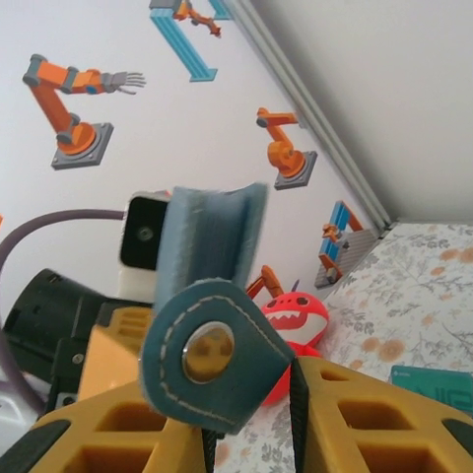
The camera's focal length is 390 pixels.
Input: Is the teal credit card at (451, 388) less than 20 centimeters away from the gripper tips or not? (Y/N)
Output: N.
